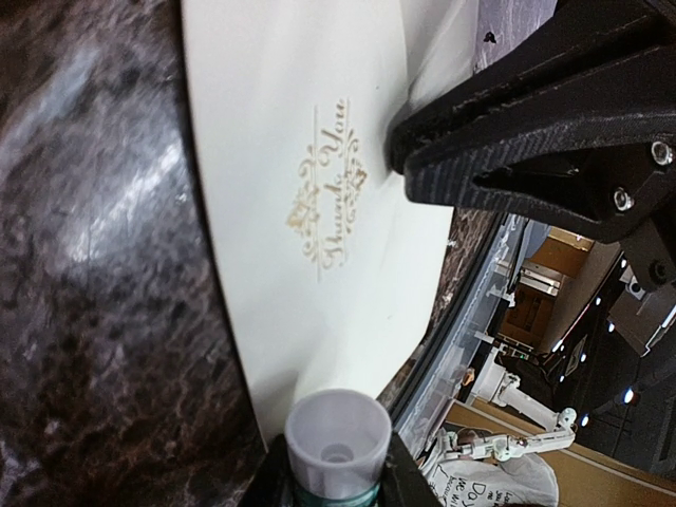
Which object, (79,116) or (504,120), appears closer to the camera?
(79,116)

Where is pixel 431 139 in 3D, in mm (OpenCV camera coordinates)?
(23, -25, 76)

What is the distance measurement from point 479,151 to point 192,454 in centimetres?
8.3

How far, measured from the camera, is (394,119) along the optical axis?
0.254 ft

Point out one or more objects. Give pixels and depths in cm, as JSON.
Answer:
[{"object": "glue stick", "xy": [336, 444], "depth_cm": 7.2}]

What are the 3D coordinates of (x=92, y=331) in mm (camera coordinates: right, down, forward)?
(-30, 10, 38)

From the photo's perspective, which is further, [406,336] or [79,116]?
[406,336]

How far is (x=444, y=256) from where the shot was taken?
0.166 meters

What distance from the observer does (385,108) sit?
72 mm

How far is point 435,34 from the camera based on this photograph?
0.262 feet

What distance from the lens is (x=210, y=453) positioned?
0.222 ft

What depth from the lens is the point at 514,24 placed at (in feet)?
0.506

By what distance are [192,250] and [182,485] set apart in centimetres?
5.3

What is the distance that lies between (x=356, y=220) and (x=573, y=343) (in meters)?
5.846

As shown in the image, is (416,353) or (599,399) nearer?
(416,353)

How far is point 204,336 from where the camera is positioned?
0.055 metres

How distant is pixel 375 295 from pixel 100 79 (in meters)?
0.089

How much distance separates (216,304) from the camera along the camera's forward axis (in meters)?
0.055
